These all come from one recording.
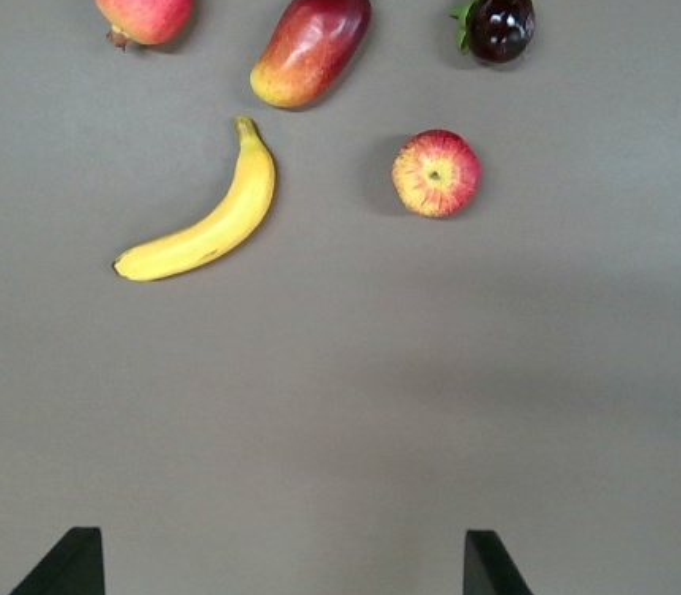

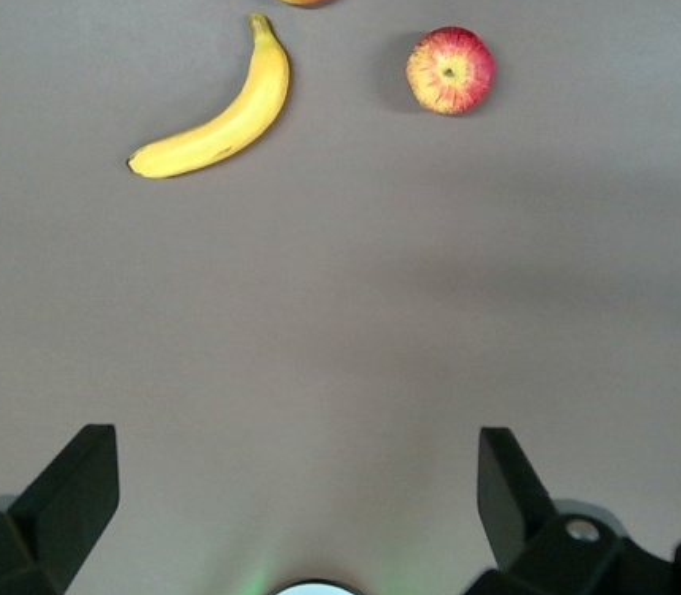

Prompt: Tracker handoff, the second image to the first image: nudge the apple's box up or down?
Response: down

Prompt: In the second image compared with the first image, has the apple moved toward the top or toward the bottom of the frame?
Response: toward the top

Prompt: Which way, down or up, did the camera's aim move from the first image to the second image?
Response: down

